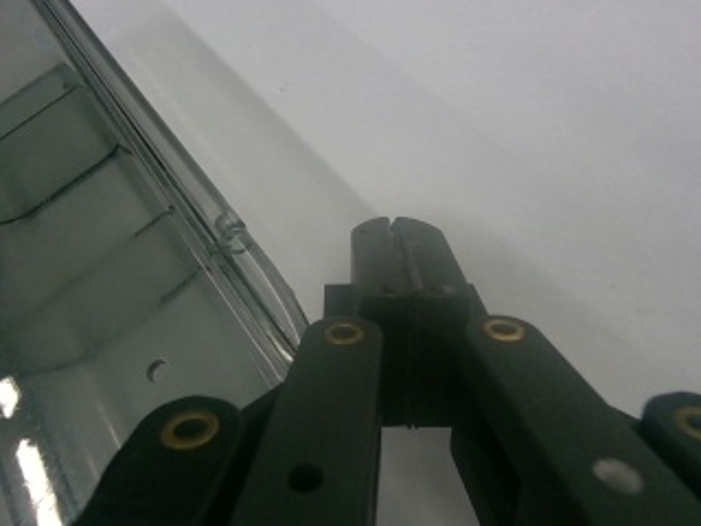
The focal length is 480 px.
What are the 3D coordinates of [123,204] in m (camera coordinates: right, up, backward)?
(-0.071, 0.018, -0.151)

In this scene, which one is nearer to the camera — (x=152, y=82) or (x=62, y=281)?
(x=62, y=281)

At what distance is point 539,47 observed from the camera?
0.144m

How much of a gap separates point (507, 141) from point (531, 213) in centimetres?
2.4

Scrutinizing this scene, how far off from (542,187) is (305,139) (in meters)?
0.071

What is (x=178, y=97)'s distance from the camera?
16.6 centimetres

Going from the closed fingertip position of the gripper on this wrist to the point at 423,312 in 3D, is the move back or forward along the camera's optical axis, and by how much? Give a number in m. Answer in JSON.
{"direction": "back", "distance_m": 0.032}

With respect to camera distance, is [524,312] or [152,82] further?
[152,82]

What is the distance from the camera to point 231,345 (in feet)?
0.369

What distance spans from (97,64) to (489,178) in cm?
15.4

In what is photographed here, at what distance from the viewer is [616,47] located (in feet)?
0.456

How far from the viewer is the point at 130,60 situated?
17.9 cm

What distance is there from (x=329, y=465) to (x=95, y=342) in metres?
0.099

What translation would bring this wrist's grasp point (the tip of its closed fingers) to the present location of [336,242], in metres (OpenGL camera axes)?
(-0.015, 0.012, -0.018)

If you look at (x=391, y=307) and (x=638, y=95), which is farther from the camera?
(x=638, y=95)

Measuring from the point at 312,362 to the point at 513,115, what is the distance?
0.103 meters

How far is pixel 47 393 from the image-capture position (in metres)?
0.118

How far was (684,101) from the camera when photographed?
127 mm

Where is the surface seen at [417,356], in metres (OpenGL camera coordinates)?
(0.011, -0.016, -0.081)

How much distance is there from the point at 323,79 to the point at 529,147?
7.0 centimetres

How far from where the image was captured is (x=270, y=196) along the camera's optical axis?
140 mm

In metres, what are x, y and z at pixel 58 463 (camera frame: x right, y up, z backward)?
(-0.064, -0.044, -0.104)

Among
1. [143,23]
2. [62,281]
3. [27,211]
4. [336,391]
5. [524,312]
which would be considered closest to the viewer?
[336,391]

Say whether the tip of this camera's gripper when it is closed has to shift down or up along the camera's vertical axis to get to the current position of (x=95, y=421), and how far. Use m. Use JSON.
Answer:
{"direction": "down", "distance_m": 0.030}

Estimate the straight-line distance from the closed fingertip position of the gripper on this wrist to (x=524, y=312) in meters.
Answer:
0.031

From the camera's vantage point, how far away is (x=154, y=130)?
162 mm

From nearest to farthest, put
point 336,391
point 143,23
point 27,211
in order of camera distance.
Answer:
point 336,391 → point 27,211 → point 143,23
